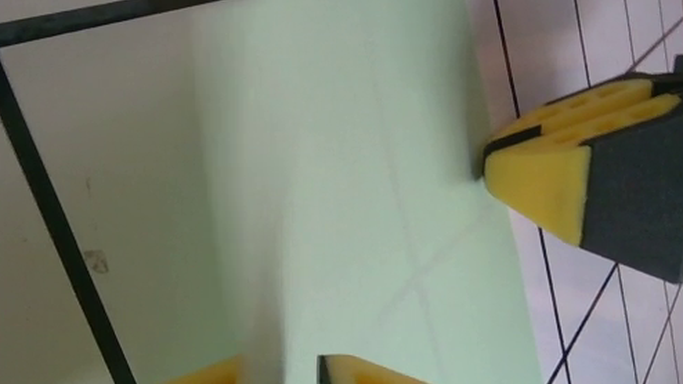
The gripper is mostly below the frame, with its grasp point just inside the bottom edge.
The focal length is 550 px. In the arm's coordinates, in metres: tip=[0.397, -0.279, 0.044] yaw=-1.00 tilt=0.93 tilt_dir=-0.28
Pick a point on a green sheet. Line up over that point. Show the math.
Green sheet: pixel (367, 245)
Spot straight below the gripper: (184, 348)
Error right in the picture ≈ 0.063 m
Error up in the picture ≈ 0.022 m
Picture right, in the arm's axes = (cos(yaw), sin(yaw)) = (cos(-1.00), sin(-1.00)) = (0.540, -0.841)
Picture up, in the arm's axes = (-sin(yaw), cos(yaw)) = (0.841, 0.540)
Move = error right × picture right + error up × picture up = 0.063 × (0.540, -0.841) + 0.022 × (0.841, 0.540) = (0.053, -0.041) m
Target = tip + move = (0.397, -0.279) + (0.053, -0.041) = (0.450, -0.320) m
Length of the move = √(0.053² + (-0.041)²) = 0.067 m
Lined up before the move (within 0.02 m)? 0.067 ≥ 0.02, so no
